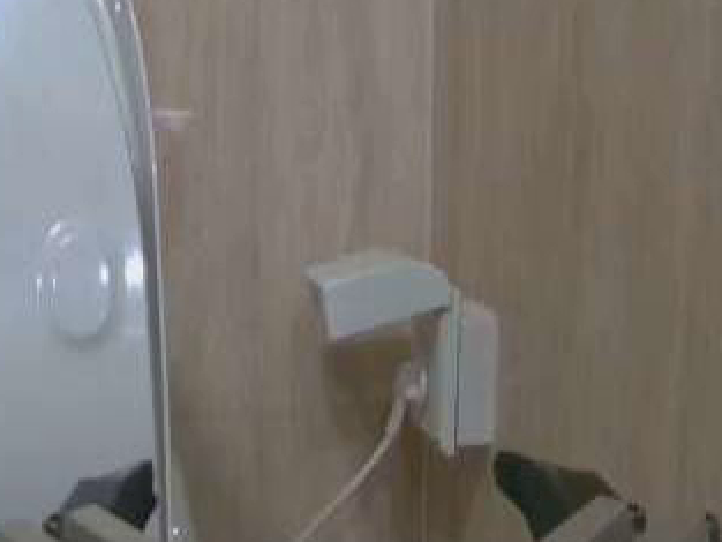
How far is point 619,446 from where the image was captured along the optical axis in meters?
0.587

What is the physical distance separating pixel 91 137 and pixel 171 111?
0.337 meters

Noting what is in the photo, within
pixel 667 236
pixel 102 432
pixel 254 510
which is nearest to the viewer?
pixel 102 432

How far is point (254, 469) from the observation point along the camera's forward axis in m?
0.711

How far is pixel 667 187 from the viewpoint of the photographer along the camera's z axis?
0.531m

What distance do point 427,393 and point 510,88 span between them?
0.228 m

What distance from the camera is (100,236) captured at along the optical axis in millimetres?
355

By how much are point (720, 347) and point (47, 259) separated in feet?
1.321

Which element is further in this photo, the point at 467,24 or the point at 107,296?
the point at 467,24

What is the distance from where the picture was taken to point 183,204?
0.696m

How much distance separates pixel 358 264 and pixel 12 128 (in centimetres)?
36.4

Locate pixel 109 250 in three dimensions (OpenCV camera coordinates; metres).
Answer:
(-0.123, -0.008, 0.354)

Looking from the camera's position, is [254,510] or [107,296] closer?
[107,296]

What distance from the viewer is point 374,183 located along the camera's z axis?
751 mm

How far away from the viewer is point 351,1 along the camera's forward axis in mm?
748

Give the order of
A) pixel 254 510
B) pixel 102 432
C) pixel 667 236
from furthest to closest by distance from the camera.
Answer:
pixel 254 510
pixel 667 236
pixel 102 432

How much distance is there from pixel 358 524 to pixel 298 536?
0.199 feet

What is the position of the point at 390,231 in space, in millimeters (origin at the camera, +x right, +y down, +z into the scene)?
(28, -30, 755)

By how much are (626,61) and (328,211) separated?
0.293 meters

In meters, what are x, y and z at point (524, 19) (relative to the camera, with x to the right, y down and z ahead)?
(0.150, -0.175, 0.700)

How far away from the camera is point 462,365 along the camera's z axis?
648 mm

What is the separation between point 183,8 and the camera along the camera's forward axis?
699 millimetres

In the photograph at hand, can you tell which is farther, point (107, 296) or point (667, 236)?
point (667, 236)
